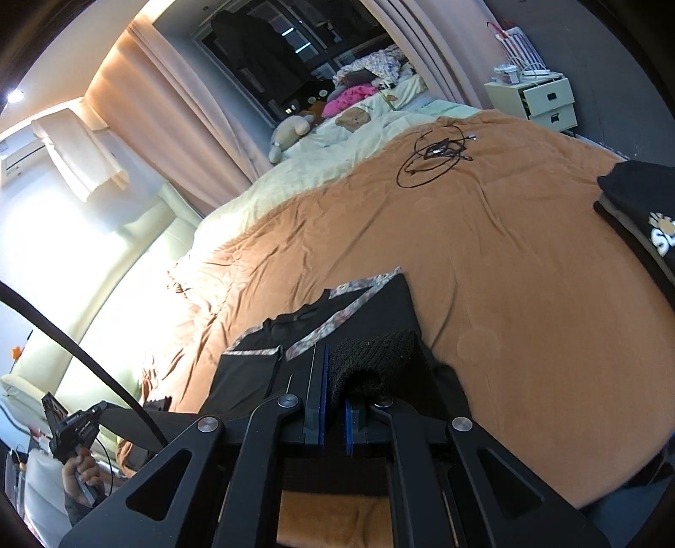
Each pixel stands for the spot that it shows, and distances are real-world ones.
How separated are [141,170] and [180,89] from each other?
2.098 feet

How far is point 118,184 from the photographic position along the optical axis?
121.5 cm

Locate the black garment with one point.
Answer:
[371, 308]

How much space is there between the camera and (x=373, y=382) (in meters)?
0.094

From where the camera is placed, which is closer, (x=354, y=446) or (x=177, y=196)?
(x=354, y=446)

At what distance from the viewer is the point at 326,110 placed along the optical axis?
4.512 feet

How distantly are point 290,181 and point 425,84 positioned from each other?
114.3 cm

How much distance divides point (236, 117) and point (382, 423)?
5.462 feet

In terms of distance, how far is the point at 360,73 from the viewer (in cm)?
123.3

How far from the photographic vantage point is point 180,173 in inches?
58.84

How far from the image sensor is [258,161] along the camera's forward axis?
1418mm

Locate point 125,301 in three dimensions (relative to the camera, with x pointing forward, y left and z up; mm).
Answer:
(1005, 1019, -85)

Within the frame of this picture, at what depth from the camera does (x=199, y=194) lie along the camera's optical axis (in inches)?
62.45

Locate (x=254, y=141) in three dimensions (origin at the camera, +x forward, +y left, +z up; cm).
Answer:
(134.3, 45.9, 83.0)

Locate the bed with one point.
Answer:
[506,261]

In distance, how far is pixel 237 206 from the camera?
1153 millimetres

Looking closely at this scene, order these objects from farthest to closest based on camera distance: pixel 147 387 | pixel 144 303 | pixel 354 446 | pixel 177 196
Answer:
pixel 177 196
pixel 144 303
pixel 147 387
pixel 354 446

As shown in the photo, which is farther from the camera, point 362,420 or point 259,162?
point 259,162

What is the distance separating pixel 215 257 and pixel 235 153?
2.287 ft
